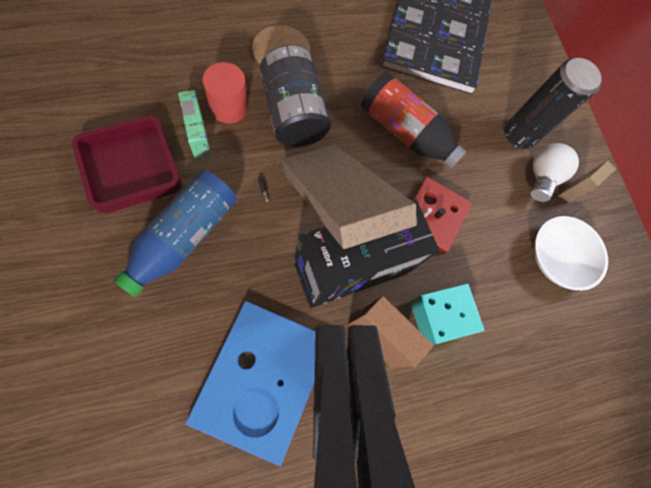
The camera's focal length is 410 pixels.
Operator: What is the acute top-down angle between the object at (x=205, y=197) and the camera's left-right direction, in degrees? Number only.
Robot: 54
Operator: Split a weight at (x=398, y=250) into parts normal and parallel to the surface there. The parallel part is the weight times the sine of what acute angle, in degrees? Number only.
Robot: 0
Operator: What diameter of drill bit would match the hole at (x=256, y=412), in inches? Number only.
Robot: 2.0
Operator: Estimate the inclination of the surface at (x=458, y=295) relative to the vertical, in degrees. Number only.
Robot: 90
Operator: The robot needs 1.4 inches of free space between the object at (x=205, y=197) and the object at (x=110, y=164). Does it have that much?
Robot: No.
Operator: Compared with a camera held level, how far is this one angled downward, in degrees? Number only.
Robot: 72
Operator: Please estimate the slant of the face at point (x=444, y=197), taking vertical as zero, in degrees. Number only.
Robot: 90
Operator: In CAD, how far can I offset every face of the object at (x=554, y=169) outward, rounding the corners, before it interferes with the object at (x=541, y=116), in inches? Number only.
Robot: 0.5
